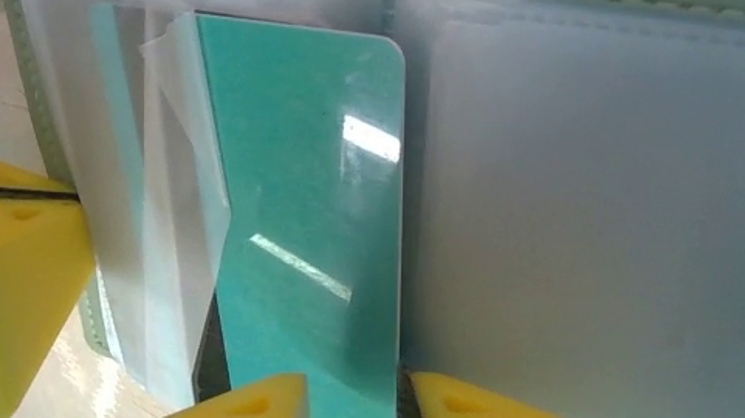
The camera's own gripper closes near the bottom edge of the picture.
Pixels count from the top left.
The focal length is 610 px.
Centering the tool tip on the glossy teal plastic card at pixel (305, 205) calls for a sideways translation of 0.007 metres to the left.
